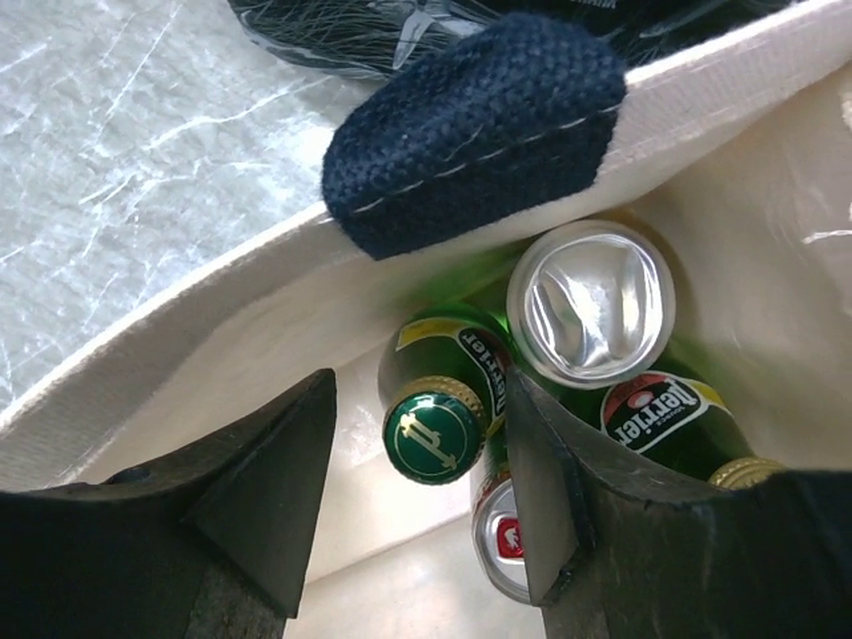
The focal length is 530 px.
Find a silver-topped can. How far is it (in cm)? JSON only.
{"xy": [593, 300], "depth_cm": 16.9}
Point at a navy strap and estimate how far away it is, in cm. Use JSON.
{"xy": [473, 127], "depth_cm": 5.9}
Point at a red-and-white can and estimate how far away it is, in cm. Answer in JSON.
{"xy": [502, 535], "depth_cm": 19.0}
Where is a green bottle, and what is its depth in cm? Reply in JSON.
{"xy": [439, 360], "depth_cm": 18.5}
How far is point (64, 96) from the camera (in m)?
0.332
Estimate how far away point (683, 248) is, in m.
0.185
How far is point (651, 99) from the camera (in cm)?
6.5
